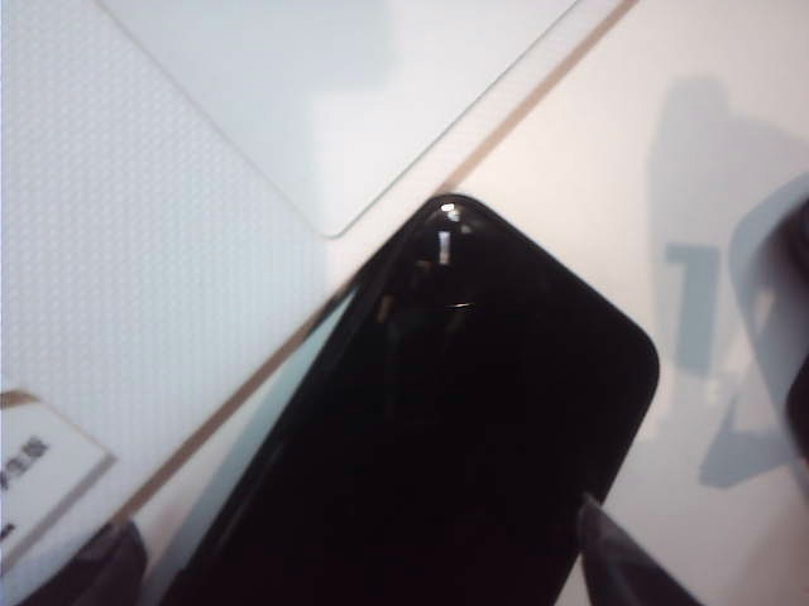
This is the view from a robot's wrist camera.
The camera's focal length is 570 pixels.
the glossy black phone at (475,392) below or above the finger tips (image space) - Above
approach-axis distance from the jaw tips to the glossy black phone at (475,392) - 4 centimeters
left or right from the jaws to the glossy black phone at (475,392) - Right
